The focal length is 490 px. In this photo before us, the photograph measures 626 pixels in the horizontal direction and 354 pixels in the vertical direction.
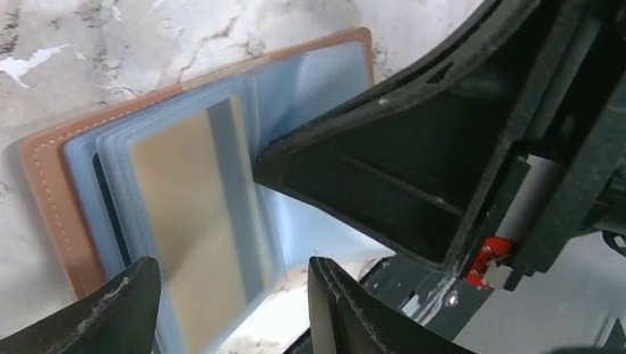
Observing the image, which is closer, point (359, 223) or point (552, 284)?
point (359, 223)

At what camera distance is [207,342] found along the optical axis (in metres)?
0.19

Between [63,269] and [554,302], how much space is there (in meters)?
0.52

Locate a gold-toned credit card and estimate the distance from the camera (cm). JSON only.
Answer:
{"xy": [194, 217], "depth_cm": 17.1}

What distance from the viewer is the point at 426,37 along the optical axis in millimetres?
269

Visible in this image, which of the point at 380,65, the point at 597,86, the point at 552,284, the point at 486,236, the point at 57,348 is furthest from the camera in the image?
the point at 552,284

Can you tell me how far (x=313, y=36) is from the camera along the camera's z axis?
212 millimetres

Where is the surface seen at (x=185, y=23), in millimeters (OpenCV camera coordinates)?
(-44, -53, 168)

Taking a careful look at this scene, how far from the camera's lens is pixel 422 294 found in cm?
33.7

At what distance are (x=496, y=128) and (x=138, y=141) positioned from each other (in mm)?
108

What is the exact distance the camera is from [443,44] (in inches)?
7.00

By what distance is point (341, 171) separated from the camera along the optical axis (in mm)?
179

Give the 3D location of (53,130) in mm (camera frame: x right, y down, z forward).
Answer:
(-79, -14, 142)

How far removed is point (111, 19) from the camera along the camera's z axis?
15.0cm

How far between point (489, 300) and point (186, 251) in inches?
12.49

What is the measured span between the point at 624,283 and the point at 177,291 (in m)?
0.77

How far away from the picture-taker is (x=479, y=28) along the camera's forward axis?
15.0 centimetres

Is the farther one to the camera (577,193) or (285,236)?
(285,236)
